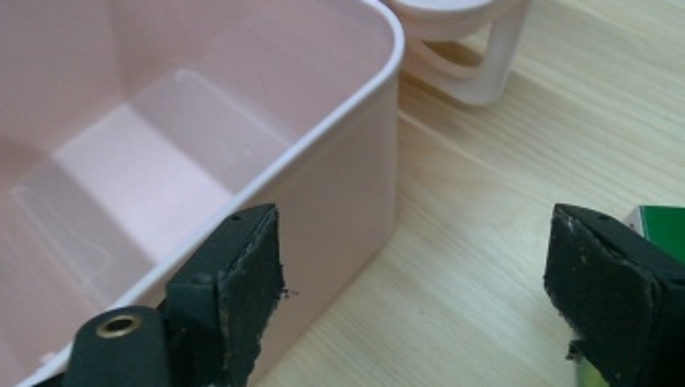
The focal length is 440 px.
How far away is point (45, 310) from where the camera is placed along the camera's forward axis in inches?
9.44

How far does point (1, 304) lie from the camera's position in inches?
9.64

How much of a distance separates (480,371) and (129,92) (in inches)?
10.96

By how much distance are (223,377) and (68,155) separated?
27.4cm

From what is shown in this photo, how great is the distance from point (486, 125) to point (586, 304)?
0.206 meters

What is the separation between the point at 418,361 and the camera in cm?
20.5

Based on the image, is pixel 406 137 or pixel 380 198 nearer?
pixel 380 198

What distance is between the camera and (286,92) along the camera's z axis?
246 mm

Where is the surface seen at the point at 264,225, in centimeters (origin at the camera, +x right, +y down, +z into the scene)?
(-1.5, 0.6, 9.0)

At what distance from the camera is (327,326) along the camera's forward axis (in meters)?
0.219

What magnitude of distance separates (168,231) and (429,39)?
17.8 cm

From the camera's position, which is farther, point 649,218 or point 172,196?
point 172,196

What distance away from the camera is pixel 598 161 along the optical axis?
0.249m

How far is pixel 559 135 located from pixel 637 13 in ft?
0.443

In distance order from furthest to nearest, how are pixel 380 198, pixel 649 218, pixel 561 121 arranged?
1. pixel 561 121
2. pixel 380 198
3. pixel 649 218

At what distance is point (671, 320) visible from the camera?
6.2cm

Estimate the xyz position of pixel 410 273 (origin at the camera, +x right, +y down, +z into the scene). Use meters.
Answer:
(0.036, 0.042, 0.228)

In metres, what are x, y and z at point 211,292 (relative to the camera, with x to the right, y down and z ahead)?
(-0.020, 0.015, 0.068)

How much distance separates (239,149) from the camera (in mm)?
282

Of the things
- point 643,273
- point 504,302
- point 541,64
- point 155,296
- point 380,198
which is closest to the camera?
point 643,273

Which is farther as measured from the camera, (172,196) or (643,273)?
(172,196)

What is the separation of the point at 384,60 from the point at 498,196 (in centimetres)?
12.6

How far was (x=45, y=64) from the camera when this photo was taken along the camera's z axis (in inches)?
10.35
